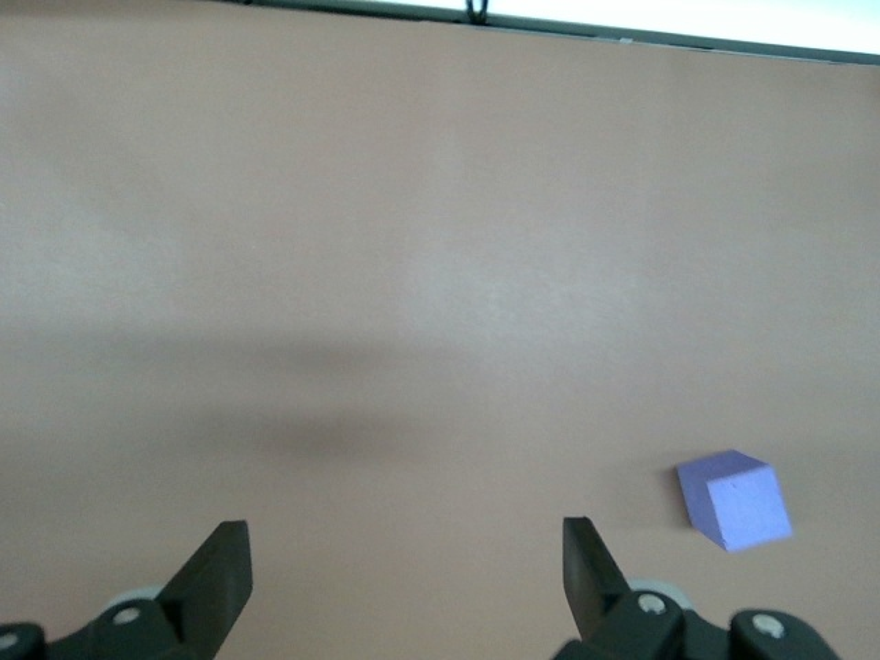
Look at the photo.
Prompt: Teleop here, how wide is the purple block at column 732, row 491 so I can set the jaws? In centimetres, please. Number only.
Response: 7.7

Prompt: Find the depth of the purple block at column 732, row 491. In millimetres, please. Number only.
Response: 438

